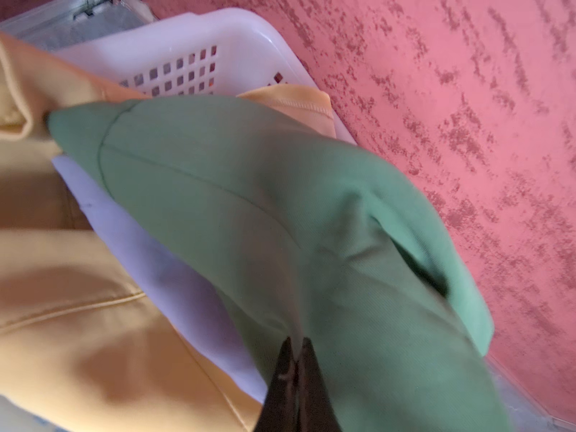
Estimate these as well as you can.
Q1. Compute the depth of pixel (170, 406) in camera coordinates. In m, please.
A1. Pixel (170, 406) sits about 0.116 m away.

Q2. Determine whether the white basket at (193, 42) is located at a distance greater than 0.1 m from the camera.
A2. Yes.

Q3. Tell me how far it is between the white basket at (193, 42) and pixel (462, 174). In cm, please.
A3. Best guess: 26.0 cm.

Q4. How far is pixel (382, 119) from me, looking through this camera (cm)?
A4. Pixel (382, 119) sits about 23.7 cm away.

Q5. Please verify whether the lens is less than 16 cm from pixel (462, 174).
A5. No.

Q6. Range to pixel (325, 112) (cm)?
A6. Looks like 19.8 cm.

